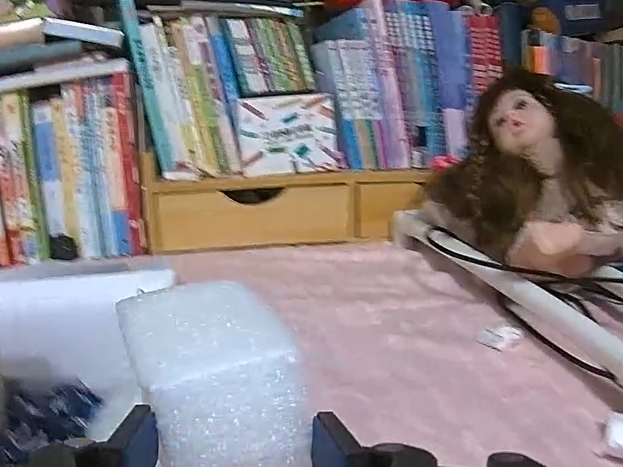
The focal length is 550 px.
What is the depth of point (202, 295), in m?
0.155
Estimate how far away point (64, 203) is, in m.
0.682
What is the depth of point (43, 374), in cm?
36.5
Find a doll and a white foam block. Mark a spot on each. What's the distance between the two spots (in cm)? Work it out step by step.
Doll: pixel (547, 181), depth ≈ 41.1 cm
White foam block: pixel (221, 386), depth ≈ 12.9 cm
Gap in the image plane ≈ 29.8 cm
Depth gap = 41.1 − 12.9 = 28.2 cm
Total distance = √(gap in the image plane² + depth gap²) = √(29.8² + 28.2²) = 41.0 cm
